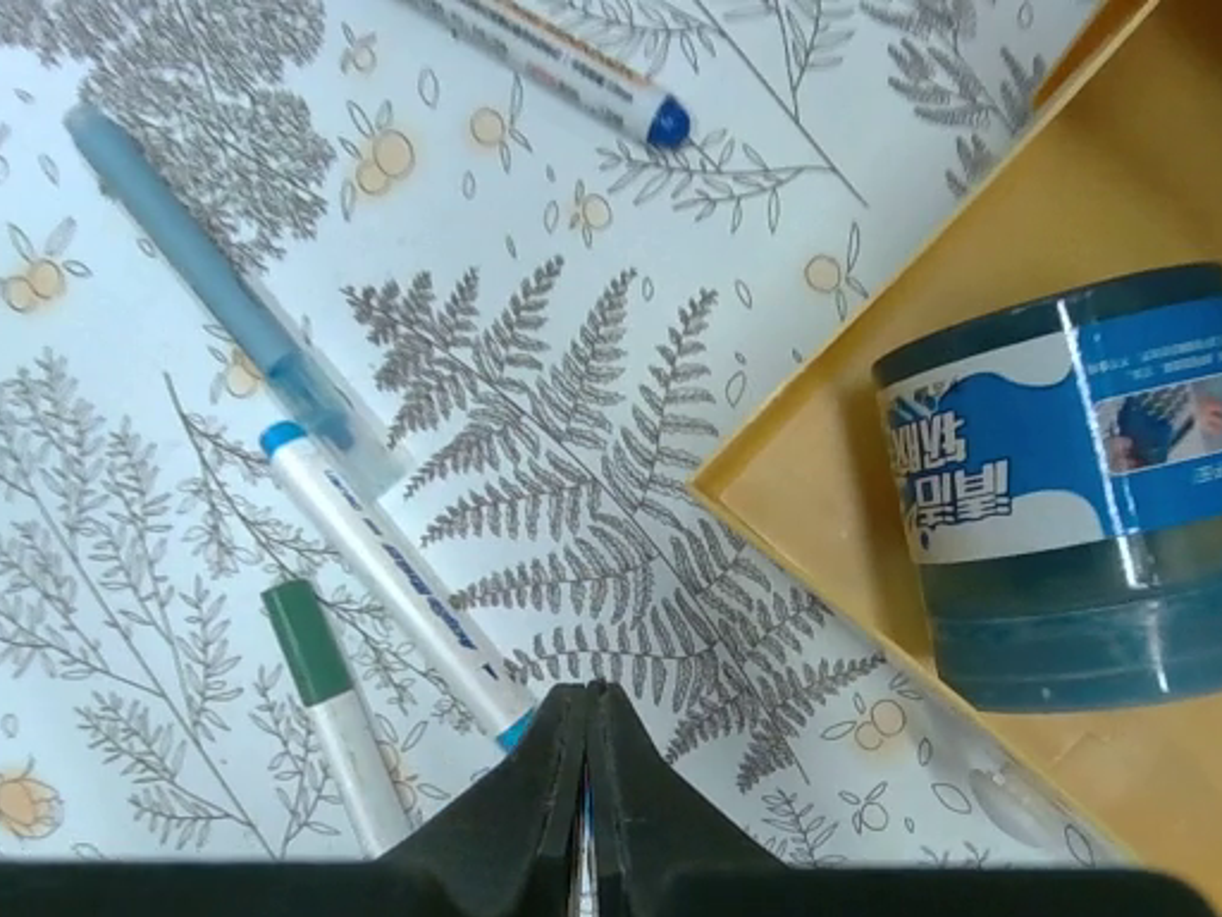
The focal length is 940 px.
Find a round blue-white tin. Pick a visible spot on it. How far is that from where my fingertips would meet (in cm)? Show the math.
Where the fingertips would meet: at (586, 704), depth ~ 14.9 cm
Round blue-white tin: at (1075, 435), depth ~ 15.5 cm
Forward = object depth - fingertip depth = 15.5 - 14.9 = 0.6 cm
Right of the fingertips ~ 8.1 cm
Down from the fingertips ~ -4.4 cm
Straight-line distance = sqrt(forward**2 + right**2 + down**2) = sqrt(0.6**2 + 8.1**2 + (-4.4)**2) = 9.2 cm
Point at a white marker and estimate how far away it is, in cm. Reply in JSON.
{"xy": [533, 46], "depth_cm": 21.3}
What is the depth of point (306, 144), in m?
0.23
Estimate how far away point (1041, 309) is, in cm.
15.6
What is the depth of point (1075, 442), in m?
0.15
